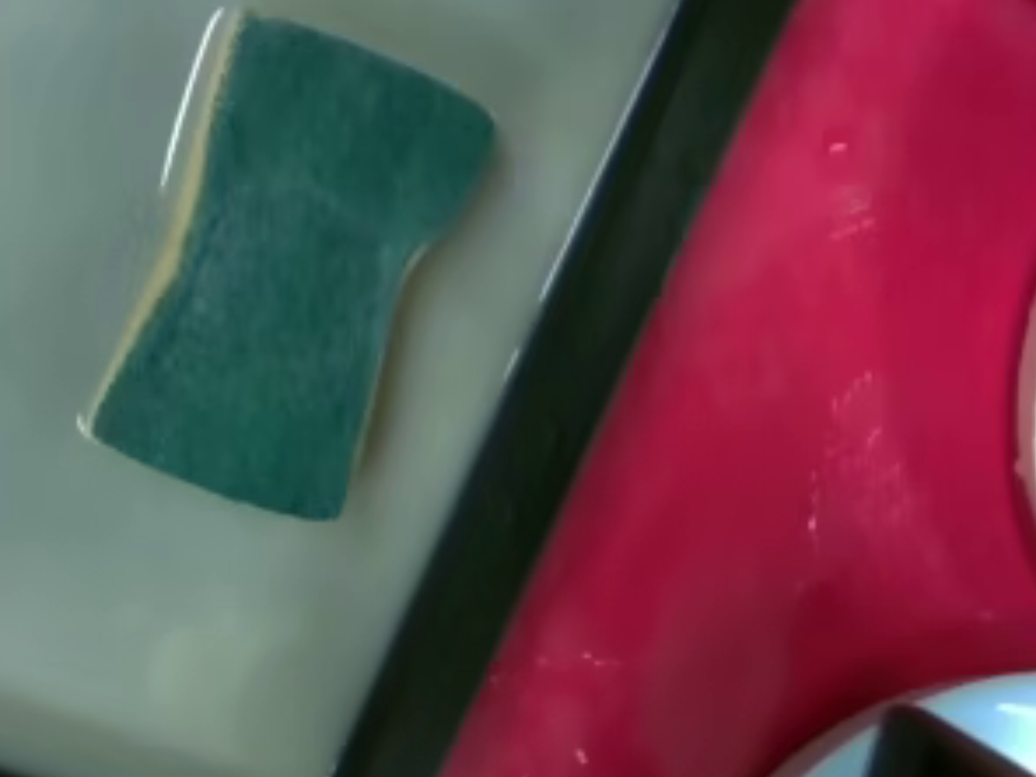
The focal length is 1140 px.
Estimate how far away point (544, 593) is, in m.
0.267
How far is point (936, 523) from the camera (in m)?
0.275
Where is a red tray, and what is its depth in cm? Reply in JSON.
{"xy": [792, 572], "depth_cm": 27.3}
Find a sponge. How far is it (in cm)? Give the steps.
Location: (334, 152)
Edge pixels: (196, 484), (370, 49)
Size in pixels = √((370 - 196)² + (484 - 49)²) = 469 px
Real size ≈ 9.0 cm
Depth = focal length · real size / size in pixels = 1140 · 9.0 / 469 = 21.9 cm
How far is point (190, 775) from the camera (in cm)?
26.5
